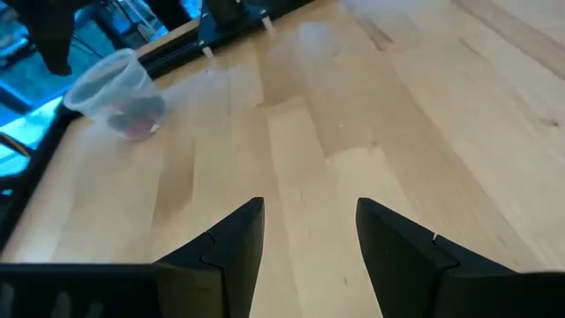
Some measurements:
How far back from the lens is the spot at pixel (67, 227)?
(A) 574 mm
(B) 346 mm

(B) 346 mm

How far back from the lens is the spot at pixel (28, 258)?
(A) 86 mm
(B) 171 mm
(C) 339 mm
(D) 44 mm

(C) 339 mm

How far back from the lens is the spot at pixel (41, 135)?
(A) 487 mm
(B) 273 mm
(C) 869 mm

(A) 487 mm

